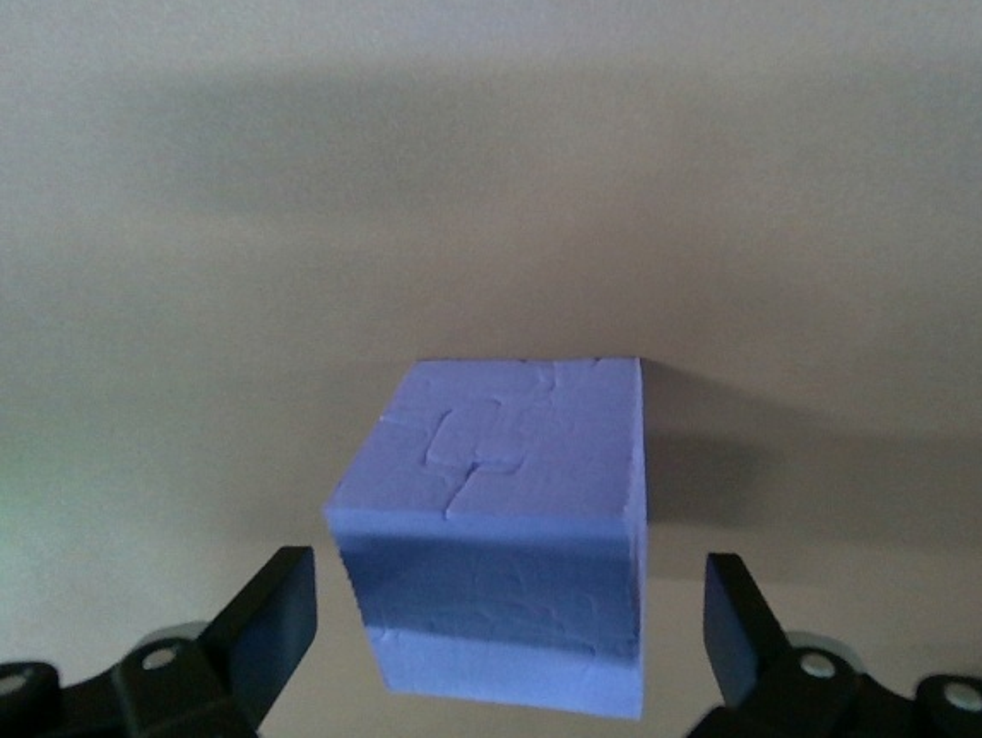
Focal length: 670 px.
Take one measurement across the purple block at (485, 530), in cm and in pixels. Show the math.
True size ≈ 7.8 cm
Edges: (485, 362), (485, 699)
Size in the image = 699 − 362 = 337 px
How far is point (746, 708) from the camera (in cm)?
8.8
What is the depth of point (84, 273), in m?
0.183
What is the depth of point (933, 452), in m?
0.168
